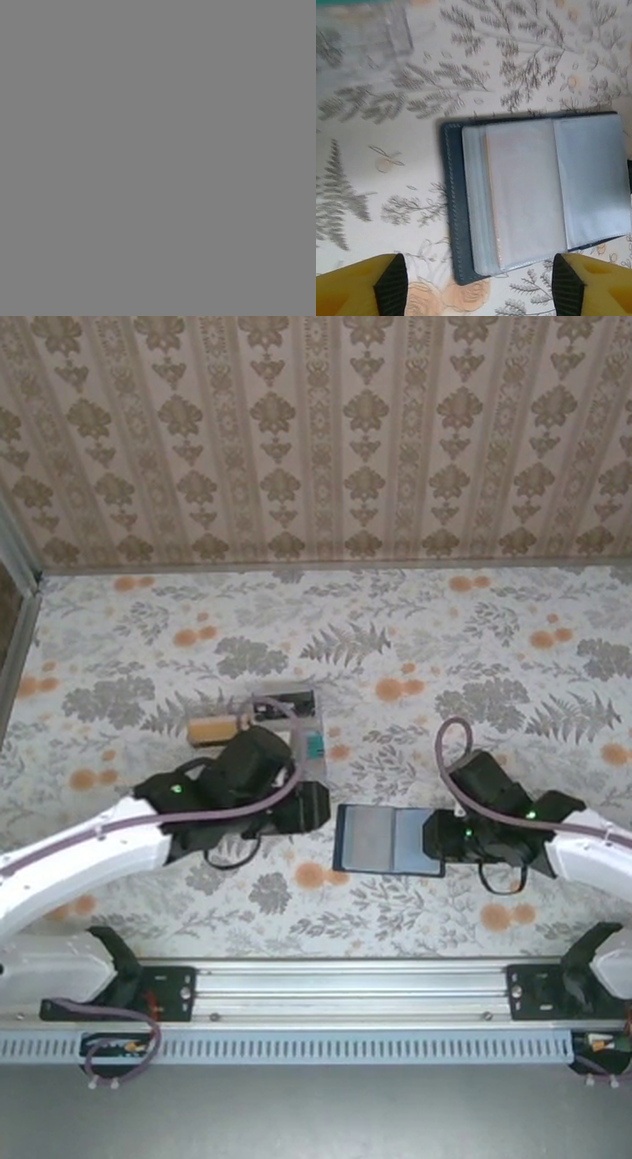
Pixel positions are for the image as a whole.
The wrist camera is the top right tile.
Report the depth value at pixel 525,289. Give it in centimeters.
Its depth is about 23.2 cm.

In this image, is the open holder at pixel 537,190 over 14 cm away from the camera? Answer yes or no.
yes

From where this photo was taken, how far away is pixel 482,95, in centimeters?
The depth is 22.1 cm.

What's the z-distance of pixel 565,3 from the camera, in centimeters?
25.6 cm, roughly.

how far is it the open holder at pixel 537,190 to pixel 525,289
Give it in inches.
Estimated: 2.8 in.

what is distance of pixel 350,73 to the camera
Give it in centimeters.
Roughly 18.3 cm.

